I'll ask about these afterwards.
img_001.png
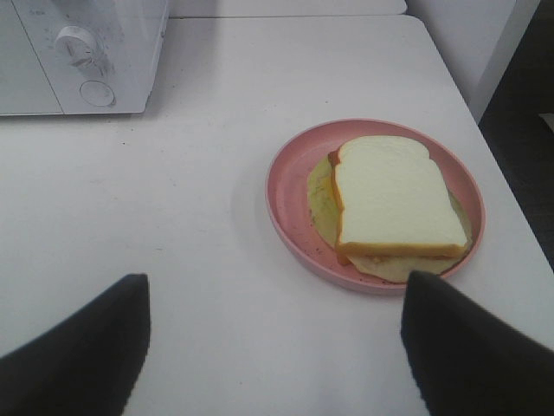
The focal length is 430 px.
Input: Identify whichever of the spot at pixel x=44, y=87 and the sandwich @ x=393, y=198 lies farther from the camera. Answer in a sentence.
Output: That would be the spot at pixel x=44, y=87.
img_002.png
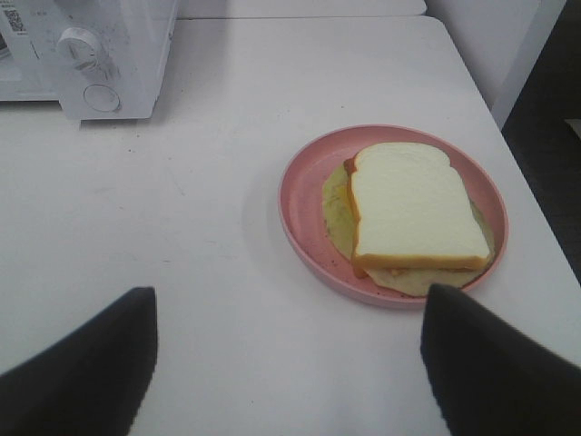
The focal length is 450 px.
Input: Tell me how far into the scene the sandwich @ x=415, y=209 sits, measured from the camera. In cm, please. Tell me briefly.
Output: Close to 38.1 cm.
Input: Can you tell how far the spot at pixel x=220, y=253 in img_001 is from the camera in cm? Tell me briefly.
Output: Maybe 40.2 cm.
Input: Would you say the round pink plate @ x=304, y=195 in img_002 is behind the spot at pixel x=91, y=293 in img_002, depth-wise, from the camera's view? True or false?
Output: True.
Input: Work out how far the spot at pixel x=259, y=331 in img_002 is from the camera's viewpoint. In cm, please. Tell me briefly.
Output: 36.2 cm.
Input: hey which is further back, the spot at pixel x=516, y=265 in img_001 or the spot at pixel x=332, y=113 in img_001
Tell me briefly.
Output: The spot at pixel x=332, y=113 in img_001.
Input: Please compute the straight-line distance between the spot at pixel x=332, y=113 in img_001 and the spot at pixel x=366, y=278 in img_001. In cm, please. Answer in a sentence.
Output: It comes to 23.7 cm.
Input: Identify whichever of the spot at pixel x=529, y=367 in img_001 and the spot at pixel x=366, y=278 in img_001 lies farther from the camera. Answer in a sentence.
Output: The spot at pixel x=366, y=278 in img_001 is the more distant one.
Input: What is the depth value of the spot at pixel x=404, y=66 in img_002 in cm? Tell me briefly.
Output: Maybe 61.1 cm.
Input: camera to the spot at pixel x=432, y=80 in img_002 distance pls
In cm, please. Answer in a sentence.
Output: It's roughly 59.2 cm from the lens.
